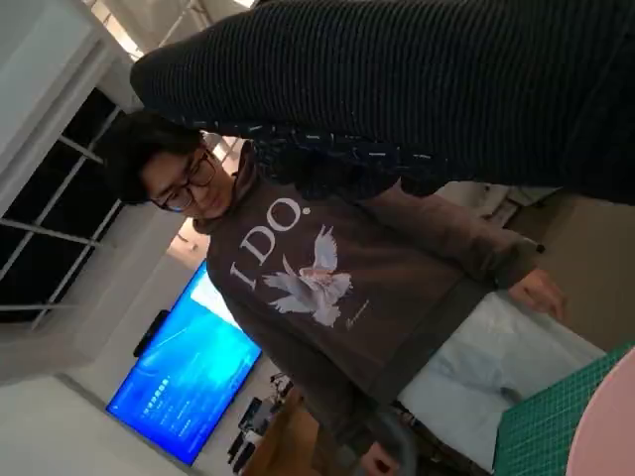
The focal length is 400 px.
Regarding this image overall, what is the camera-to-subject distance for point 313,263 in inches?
26.08

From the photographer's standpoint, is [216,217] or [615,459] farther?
[216,217]

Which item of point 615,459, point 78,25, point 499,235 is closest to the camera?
point 615,459

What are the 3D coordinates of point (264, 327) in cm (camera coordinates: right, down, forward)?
(-9.6, 16.8, 73.3)

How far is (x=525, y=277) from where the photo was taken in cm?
60.5

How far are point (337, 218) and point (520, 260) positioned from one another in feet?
0.953

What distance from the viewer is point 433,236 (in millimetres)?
636

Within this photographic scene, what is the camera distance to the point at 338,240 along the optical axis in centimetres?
65.9

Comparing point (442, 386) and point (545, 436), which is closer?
point (545, 436)

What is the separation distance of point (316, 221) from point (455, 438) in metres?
0.438

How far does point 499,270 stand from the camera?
2.027 feet

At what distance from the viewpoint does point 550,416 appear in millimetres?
456

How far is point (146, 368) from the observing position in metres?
3.276

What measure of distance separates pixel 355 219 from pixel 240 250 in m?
0.208

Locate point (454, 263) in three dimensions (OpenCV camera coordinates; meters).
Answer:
(0.223, 0.043, 0.642)

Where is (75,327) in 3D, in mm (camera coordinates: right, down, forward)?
(-2075, 787, 3424)

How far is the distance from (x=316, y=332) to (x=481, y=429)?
0.313 meters

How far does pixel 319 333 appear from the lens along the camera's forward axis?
2.221 feet

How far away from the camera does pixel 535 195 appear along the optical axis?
3.327m

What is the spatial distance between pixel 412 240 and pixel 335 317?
0.179 m

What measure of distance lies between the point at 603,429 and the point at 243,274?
540 millimetres

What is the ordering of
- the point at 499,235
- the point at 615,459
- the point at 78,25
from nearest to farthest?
the point at 615,459 → the point at 499,235 → the point at 78,25

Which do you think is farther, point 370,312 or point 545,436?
point 370,312
